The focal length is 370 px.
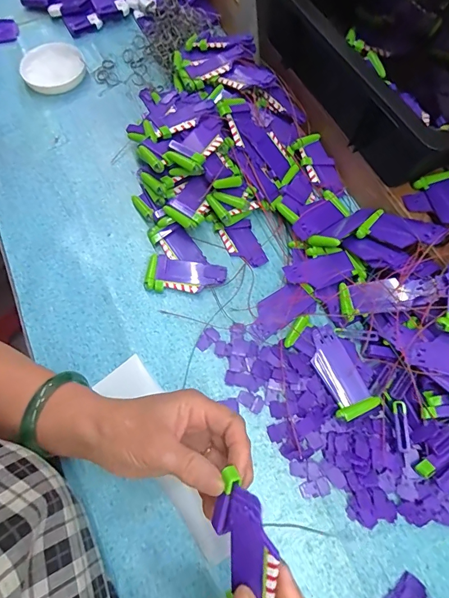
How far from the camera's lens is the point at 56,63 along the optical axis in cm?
52.0

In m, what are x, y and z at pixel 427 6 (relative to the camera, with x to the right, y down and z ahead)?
(0.282, -0.410, 0.503)

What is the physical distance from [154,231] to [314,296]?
19.8 cm

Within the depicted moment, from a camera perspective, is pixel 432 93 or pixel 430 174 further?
pixel 432 93

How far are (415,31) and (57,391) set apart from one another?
0.617 metres

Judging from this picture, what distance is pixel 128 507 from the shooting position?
357 millimetres

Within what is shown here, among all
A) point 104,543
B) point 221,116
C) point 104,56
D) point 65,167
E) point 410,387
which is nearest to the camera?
point 104,543

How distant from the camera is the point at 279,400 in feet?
1.277

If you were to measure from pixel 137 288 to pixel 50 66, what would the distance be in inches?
14.94

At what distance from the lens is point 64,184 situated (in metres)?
0.470

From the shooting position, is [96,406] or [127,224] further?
[127,224]

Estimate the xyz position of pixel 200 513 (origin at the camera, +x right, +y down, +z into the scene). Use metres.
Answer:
(-0.023, 0.194, 0.356)

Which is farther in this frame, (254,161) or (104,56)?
(104,56)

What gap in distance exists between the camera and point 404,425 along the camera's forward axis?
0.365 metres

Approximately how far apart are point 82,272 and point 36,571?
10.98 inches

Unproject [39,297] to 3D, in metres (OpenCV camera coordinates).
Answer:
(-0.210, -0.004, 0.416)

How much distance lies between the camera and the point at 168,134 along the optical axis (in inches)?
16.96

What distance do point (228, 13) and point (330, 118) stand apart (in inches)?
9.90

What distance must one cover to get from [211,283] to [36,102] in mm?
386

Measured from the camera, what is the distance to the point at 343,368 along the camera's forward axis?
0.385 meters

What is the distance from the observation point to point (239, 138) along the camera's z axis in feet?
1.439

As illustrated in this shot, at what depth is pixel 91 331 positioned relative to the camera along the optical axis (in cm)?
41.0

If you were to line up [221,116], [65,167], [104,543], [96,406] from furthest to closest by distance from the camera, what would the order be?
[65,167], [221,116], [104,543], [96,406]
